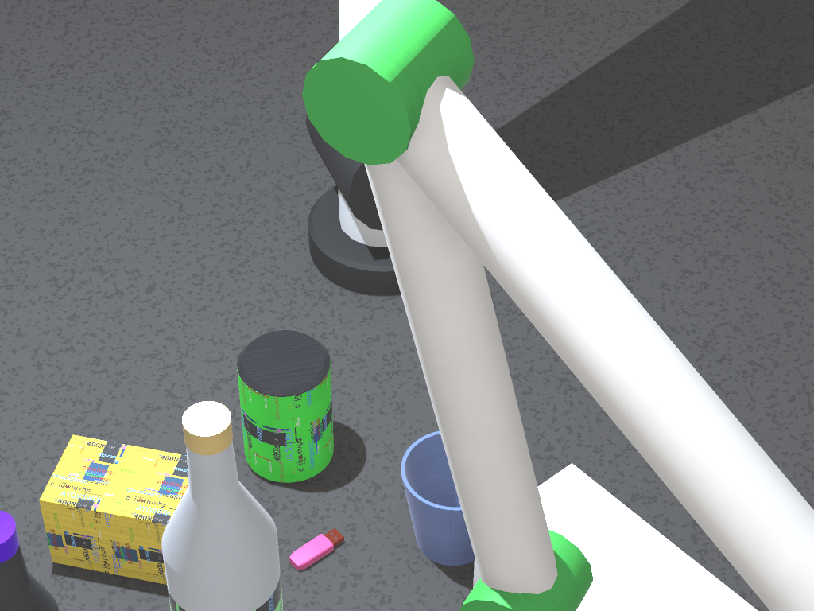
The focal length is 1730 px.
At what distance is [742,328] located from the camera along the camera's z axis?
1.558 metres

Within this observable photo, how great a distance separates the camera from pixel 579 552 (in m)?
1.101

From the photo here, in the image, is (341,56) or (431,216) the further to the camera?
(431,216)

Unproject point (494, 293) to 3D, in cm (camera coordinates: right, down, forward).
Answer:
(8.1, -1.1, 159.1)

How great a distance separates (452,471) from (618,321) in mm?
223

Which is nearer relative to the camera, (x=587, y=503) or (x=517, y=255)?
(x=517, y=255)

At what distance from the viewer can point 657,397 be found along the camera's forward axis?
0.834 metres

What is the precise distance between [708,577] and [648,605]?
5.3cm

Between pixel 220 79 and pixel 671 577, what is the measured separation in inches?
32.34

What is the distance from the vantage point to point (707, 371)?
4.979 ft

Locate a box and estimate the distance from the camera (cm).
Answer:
(112,507), 130.3 cm

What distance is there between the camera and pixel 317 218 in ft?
5.298

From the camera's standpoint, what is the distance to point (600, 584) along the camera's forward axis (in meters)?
1.254

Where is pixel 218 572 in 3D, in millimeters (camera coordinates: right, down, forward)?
(-121, 170, 1108)

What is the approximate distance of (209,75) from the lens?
6.040ft

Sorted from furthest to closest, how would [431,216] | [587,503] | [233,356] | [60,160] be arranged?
[60,160]
[233,356]
[587,503]
[431,216]

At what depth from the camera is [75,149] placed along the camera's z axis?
5.730ft

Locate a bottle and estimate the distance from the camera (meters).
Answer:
(219, 527), 1.098 meters

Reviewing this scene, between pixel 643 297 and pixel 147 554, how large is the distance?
53.1 cm
